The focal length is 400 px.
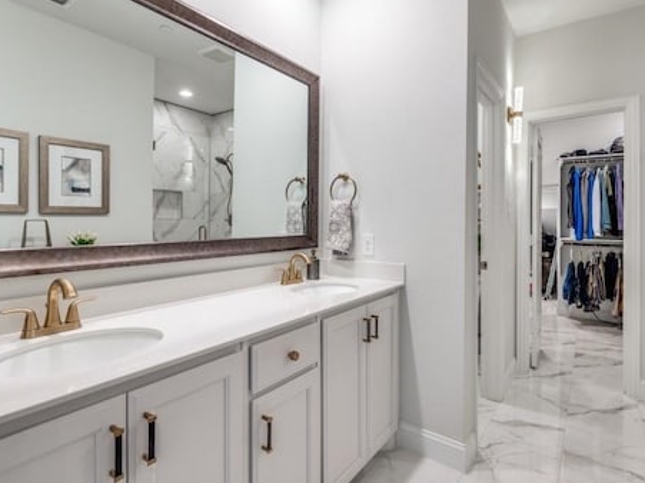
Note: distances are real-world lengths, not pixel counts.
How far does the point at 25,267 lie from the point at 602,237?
518cm

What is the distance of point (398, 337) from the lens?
81.5 inches

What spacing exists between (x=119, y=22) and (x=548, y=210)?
20.3ft

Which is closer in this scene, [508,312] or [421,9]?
[421,9]

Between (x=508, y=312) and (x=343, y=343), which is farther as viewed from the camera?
(x=508, y=312)

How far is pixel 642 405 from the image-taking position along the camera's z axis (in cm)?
259

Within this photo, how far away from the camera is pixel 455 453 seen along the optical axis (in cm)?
194

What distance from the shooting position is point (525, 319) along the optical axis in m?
3.03

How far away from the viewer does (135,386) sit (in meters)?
0.92

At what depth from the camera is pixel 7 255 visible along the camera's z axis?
3.87 ft

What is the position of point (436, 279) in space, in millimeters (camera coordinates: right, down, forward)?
(570, 185, 1977)

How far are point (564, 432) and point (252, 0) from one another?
2.84m

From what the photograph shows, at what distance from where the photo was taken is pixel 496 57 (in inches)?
96.2

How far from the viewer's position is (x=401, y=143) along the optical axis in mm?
2056

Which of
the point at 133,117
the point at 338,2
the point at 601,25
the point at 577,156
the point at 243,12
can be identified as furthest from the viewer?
the point at 577,156

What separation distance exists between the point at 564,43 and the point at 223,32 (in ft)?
8.56

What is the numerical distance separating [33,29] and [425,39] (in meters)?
1.64

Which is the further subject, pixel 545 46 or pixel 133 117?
pixel 545 46

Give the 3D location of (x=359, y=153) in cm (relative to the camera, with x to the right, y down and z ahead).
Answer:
(21, -49, 220)

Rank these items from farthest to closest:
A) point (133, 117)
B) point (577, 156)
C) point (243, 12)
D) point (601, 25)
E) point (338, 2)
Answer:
point (577, 156) > point (601, 25) > point (338, 2) > point (243, 12) > point (133, 117)

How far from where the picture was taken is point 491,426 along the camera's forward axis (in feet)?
7.65

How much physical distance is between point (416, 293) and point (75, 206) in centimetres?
153

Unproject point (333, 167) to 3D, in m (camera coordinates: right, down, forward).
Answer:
(0.07, -0.43, 2.31)
